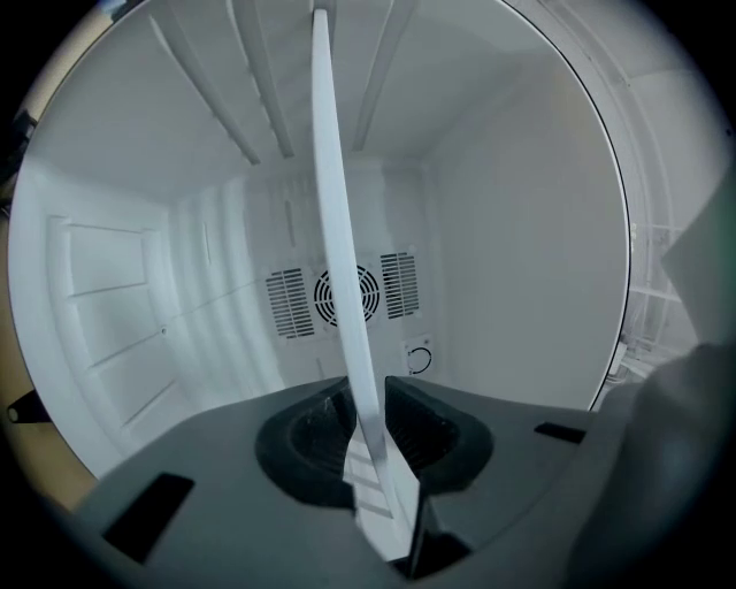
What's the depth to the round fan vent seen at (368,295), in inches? Approximately 8.7in
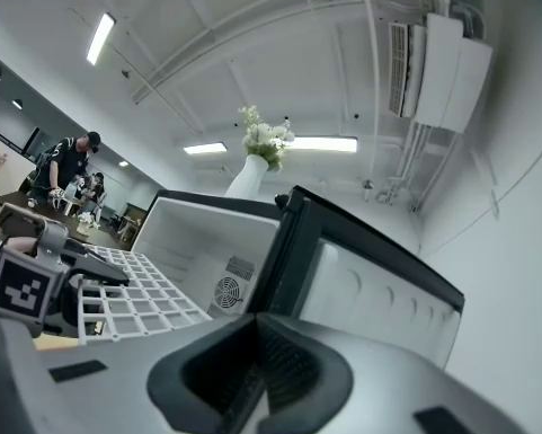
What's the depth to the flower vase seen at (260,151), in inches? Approximately 20.9in
